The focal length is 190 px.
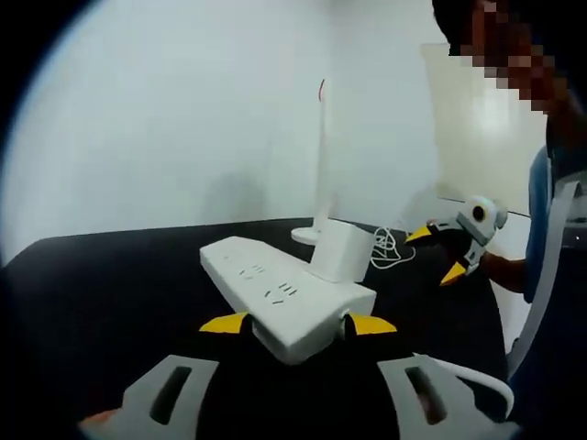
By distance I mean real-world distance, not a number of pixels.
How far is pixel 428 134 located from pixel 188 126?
2.785 ft

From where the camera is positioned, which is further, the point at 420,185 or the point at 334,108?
the point at 334,108

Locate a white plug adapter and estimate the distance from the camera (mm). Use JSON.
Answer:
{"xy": [337, 252], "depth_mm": 166}

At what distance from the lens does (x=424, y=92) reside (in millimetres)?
539

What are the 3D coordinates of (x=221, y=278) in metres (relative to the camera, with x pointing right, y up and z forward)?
(-0.075, -0.052, 0.174)

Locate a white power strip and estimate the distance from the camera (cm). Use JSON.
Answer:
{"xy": [286, 305], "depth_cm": 13.0}

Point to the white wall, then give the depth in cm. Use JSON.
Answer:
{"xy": [183, 119], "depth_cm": 43.7}

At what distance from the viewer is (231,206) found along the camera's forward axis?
0.616 meters

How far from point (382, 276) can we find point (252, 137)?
0.597 metres

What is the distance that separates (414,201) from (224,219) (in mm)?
699

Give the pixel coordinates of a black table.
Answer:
(110,284)

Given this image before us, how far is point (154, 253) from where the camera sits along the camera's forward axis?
0.266 m

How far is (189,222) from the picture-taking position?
0.519 metres

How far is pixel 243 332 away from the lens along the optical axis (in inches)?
3.43

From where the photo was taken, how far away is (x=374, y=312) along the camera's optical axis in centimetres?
17.1

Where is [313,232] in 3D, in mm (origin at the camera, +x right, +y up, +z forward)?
(37, -18, 470)

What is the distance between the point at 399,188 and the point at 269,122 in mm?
571

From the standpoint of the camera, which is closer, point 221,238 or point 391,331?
point 391,331

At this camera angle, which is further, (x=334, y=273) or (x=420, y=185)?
(x=420, y=185)

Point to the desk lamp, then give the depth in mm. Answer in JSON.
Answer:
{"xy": [322, 176], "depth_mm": 477}

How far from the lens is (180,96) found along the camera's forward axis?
40.4 centimetres

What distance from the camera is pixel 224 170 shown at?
1.883 ft
